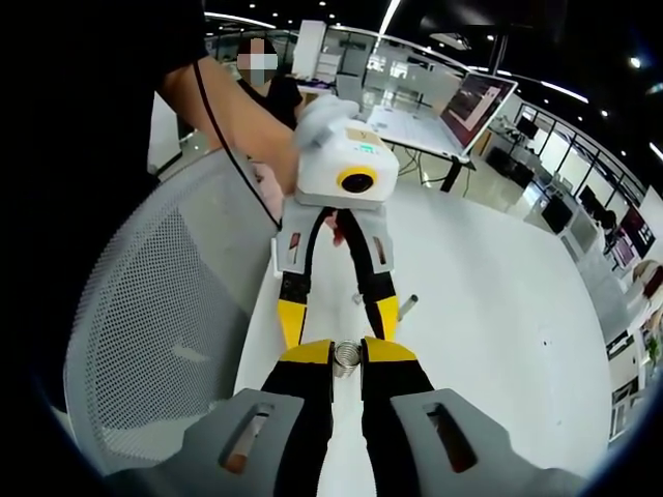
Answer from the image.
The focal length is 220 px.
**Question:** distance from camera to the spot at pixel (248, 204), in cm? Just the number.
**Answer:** 30.1

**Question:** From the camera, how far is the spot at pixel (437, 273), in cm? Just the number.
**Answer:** 37.7

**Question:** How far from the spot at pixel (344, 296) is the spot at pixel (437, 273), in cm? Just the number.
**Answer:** 18.7

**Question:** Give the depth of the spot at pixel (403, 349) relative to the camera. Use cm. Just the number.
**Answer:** 9.1

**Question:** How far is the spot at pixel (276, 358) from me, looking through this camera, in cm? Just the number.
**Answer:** 23.3

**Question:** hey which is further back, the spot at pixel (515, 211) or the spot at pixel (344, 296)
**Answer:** spot at pixel (515, 211)

